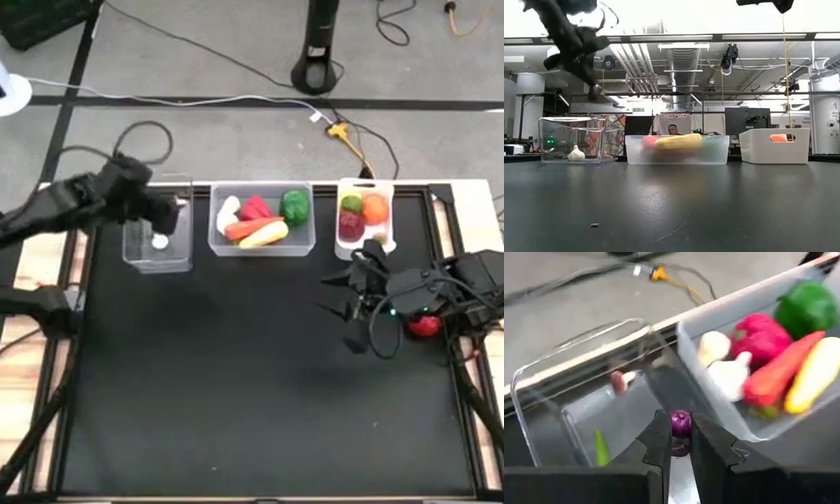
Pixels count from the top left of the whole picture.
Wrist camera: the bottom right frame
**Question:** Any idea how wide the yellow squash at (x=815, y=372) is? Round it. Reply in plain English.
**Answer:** The yellow squash at (x=815, y=372): about 4 cm.

